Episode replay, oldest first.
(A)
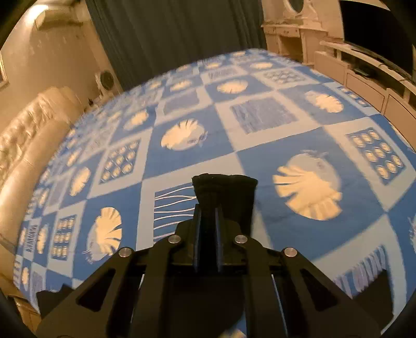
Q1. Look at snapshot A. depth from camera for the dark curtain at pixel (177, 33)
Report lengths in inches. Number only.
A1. 70.4

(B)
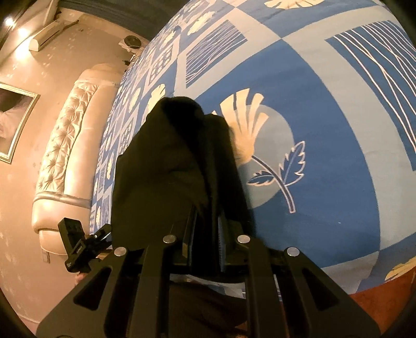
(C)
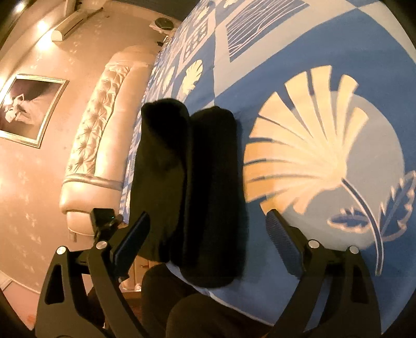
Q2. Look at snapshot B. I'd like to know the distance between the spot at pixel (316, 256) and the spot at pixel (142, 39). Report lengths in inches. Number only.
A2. 124.1

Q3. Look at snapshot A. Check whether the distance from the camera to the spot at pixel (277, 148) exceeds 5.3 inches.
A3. yes

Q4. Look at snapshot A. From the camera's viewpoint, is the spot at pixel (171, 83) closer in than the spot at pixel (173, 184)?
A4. no

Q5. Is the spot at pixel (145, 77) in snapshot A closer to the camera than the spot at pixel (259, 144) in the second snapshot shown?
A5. no

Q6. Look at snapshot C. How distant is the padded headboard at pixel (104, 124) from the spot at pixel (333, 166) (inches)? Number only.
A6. 57.2

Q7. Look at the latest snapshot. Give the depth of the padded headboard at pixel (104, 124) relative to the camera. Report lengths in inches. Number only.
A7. 43.6

